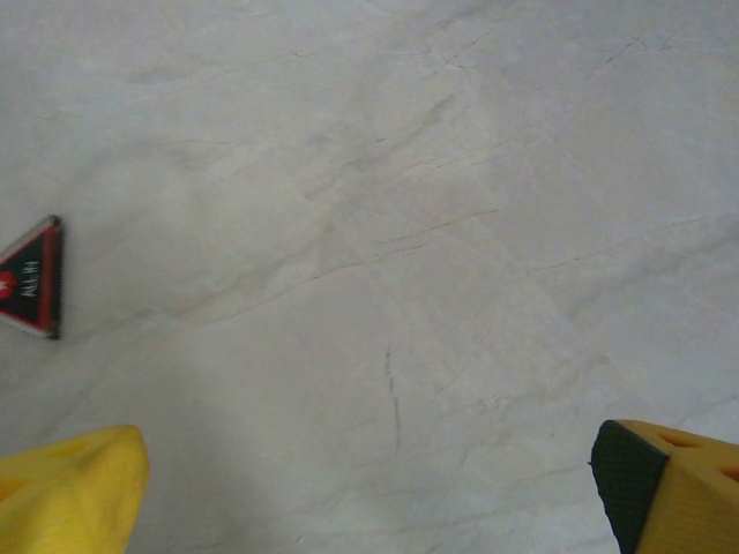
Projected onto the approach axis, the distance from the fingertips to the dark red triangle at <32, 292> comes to 13.7 cm.
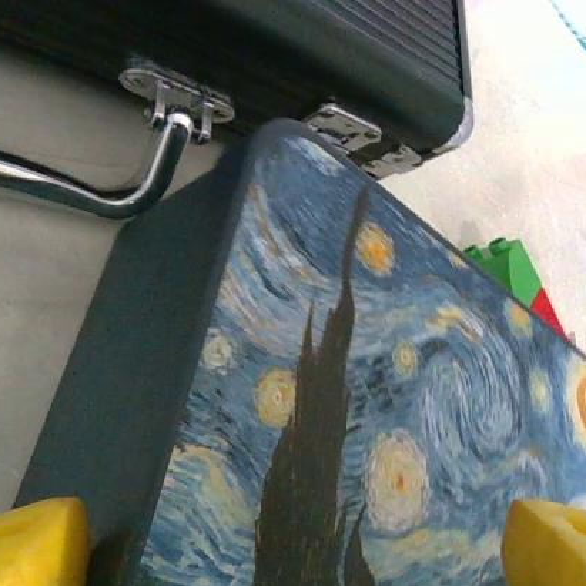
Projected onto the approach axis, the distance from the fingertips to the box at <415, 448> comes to 3.7 cm.
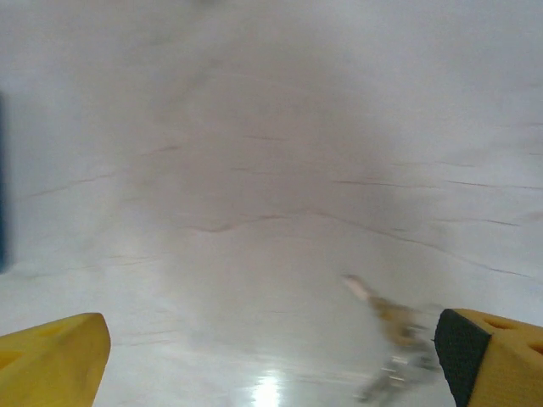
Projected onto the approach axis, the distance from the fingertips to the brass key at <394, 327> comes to 4.5 cm.
